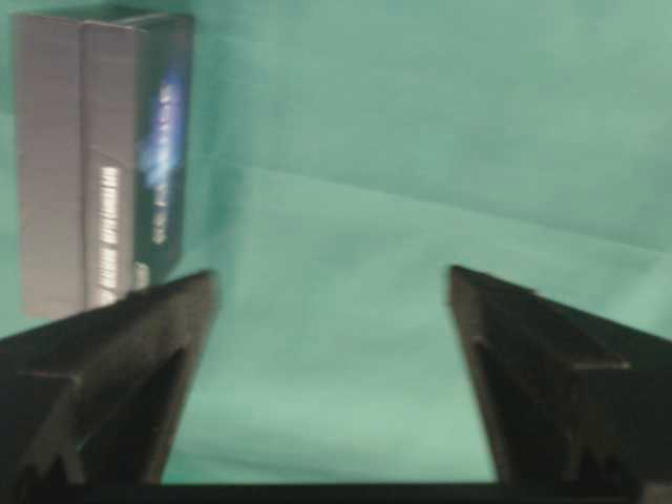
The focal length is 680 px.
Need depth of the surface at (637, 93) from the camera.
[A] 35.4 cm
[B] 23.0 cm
A
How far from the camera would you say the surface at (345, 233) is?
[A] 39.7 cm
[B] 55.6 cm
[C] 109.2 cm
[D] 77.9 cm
A
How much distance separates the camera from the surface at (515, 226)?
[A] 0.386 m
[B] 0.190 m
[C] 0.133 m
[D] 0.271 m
A
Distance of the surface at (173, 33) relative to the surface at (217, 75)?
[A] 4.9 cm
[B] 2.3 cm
A
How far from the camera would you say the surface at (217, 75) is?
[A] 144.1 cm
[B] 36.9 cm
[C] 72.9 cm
B
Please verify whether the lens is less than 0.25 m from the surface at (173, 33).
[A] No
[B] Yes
A
